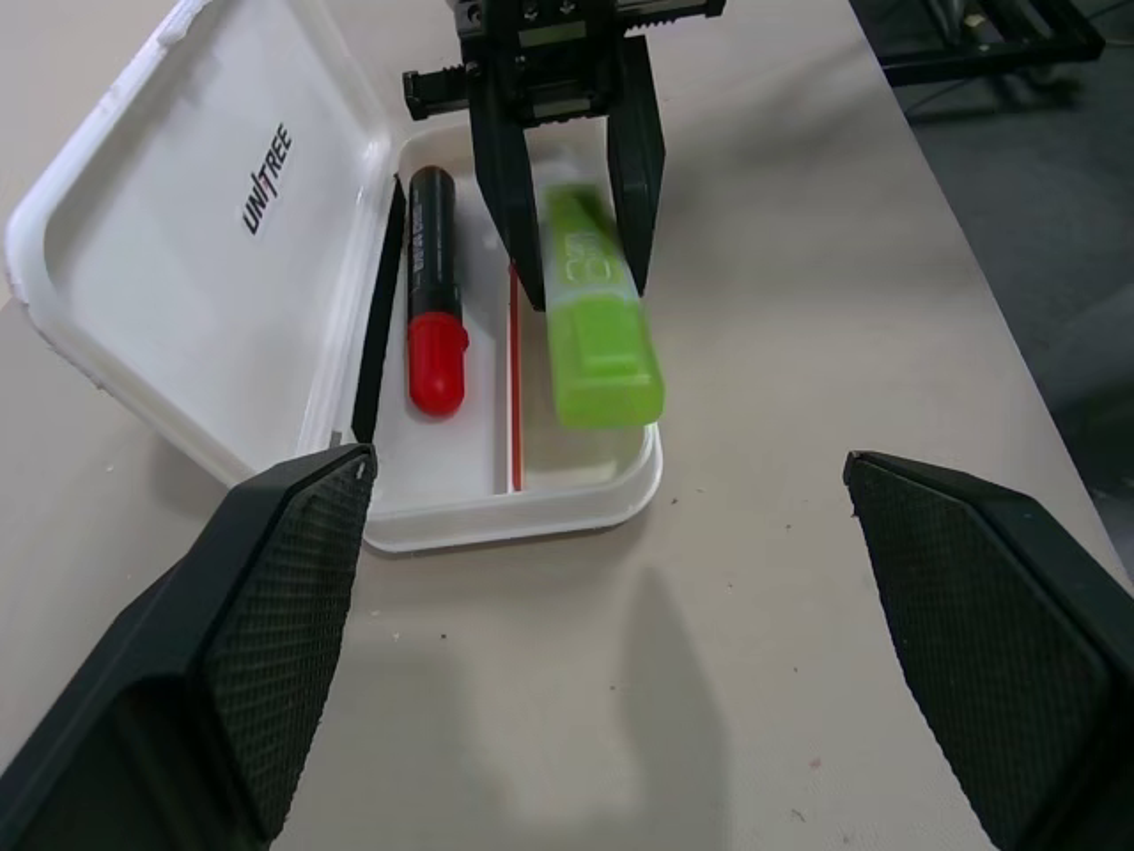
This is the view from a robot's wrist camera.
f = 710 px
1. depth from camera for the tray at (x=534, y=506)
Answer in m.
0.173 meters.
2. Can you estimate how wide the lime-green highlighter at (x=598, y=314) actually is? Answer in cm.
2.4 centimeters.
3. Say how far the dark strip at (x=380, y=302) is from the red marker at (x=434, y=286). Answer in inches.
0.9 inches.
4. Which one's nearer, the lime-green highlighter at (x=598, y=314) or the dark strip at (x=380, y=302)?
The lime-green highlighter.
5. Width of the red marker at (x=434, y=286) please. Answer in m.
0.016 meters.
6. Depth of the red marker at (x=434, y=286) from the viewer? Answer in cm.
22.8 centimeters.
